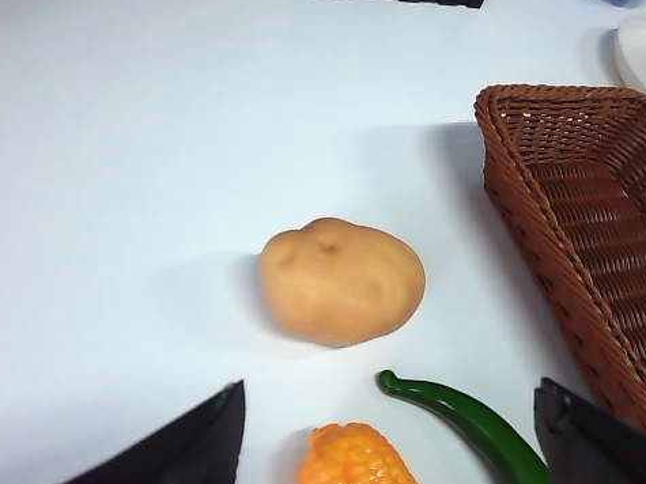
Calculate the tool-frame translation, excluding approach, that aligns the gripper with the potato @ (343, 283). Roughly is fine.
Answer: Shift 2 centimetres to the left and 4 centimetres down.
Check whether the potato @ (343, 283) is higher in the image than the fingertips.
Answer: Yes.
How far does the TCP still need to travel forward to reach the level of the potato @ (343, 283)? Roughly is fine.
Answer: Looks like 17 centimetres.
